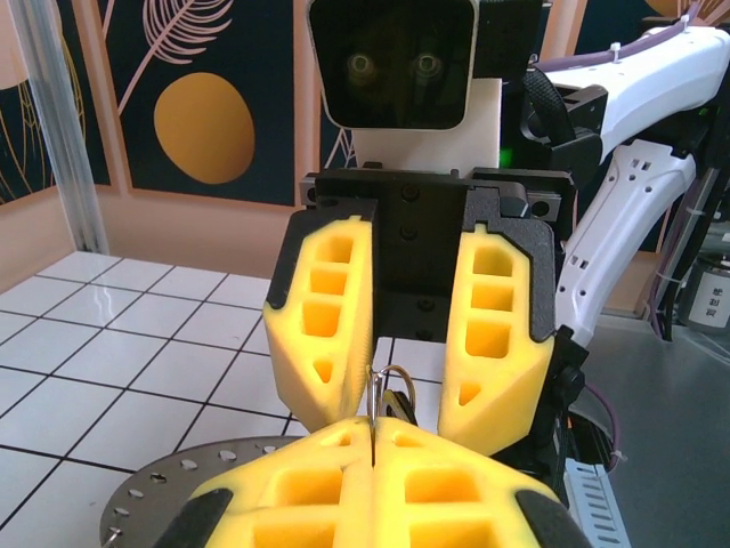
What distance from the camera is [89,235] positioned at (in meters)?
0.86

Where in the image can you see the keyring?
[394, 379]

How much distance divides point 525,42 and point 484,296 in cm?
6.9

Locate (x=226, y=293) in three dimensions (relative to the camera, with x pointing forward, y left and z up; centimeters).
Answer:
(72.5, 21.9, -2.8)

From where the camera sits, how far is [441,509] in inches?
2.37

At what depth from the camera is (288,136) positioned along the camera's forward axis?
731mm

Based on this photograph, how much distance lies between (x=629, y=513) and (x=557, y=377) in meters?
0.15

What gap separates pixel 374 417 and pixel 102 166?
0.89 m

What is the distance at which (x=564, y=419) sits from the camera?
508mm

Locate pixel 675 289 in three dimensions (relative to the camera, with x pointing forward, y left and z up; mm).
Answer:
(681, -477, -20)

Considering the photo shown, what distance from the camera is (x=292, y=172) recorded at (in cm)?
75.7

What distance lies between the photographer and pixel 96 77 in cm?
73.6

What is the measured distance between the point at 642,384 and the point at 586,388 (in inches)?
3.30

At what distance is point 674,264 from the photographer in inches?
26.31

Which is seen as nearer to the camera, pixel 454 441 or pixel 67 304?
pixel 454 441

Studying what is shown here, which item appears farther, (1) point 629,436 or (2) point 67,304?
(2) point 67,304

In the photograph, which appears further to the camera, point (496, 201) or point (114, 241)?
point (114, 241)

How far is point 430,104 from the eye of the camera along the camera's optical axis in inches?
5.26
